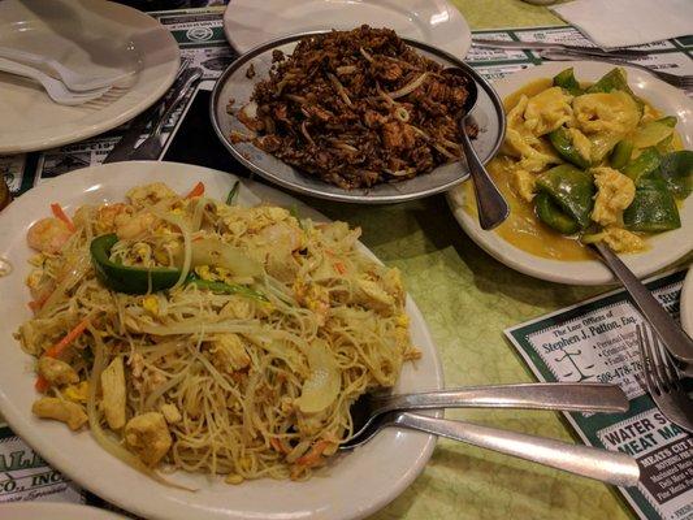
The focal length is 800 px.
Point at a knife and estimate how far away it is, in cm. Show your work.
Location: (559, 48)
Endpoints: (472, 42), (648, 55)
Span in pixels = sqrt((648 - 472)^2 + (55 - 42)^2) = 176 px
Real span ≈ 17.6 cm
Depth = focal length * real span / span in pixels = 800 * 17.6 / 176 = 80.0 cm
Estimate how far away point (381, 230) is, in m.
0.600
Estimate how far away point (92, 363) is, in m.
0.459
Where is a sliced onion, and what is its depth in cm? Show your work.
Location: (224, 258)
Endpoints: (191, 248), (264, 269)
Span in pixels = sqrt((264 - 191)^2 + (269 - 248)^2) = 76 px
Real span ≈ 4.5 cm
Depth = focal length * real span / span in pixels = 800 * 4.5 / 76 = 47.4 cm
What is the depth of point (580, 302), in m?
0.576
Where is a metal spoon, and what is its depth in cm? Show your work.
Location: (522, 446)
Endpoints: (379, 417), (639, 472)
Span in pixels = sqrt((639 - 379)^2 + (472 - 417)^2) = 266 px
Real span ≈ 14.4 cm
Depth = focal length * real span / span in pixels = 800 * 14.4 / 266 = 43.3 cm
